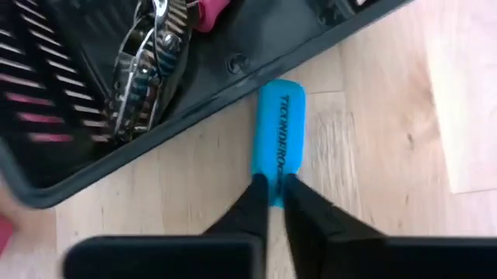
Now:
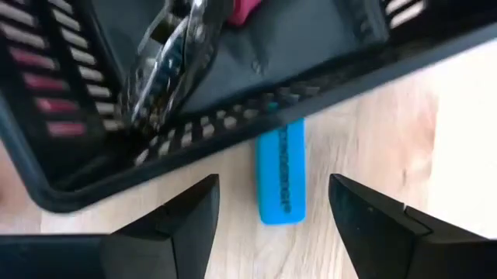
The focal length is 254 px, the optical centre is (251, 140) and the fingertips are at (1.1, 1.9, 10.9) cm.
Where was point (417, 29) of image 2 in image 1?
out of view
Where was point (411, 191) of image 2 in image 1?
[422, 153]
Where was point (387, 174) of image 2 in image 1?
[392, 141]
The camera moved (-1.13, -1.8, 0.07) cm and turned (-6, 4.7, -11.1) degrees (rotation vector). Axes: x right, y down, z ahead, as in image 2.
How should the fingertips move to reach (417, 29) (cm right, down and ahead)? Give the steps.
Match in image 1: out of view, so can't triangulate
Depth: about 10.7 cm
Right of the camera = (x - centre x) * depth / focal length = (417 - 251) * 10.7 / 254 = 7.0 cm
Down from the camera = (y - centre y) * depth / focal length = (29 - 140) * 10.7 / 254 = -4.7 cm
From the fingertips = (right, down, depth) - fingertips = (7.0, -4.7, 10.7) - (1.1, 1.9, 10.9) = (5.9, -6.6, -0.2) cm
Between the fingers? no
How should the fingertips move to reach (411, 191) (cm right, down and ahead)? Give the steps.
Match in image 1: (422, 153)
Lens distortion: small
Without the rotation = (422, 153) rotated by (6, -4.7, 11.1) degrees = (390, 156)
Shift in y = 156 - 191 = -35 px
Pixels from centre = 156 - 140 = 16 px
Depth = (focal length * move down - pixels from centre * move ahead) / shift = (254 * (-1.8) - 16 * 0.07) / (-35) = (-457.2 - 1.12) / (-35) = -458.32 / (-35) = 13.1 cm
Right of the camera = (x - centre x) * depth / focal length = (411 - 251) * 13.1 / 254 = 8.3 cm
Down from the camera = (y - centre y) * depth / focal length = (191 - 140) * 13.1 / 254 = 2.6 cm
From the fingertips = (right, down, depth) - fingertips = (8.3, 2.6, 13.1) - (1.1, 1.9, 10.9) = (7.2, 0.7, 2.2) cm
Between the fingers? no
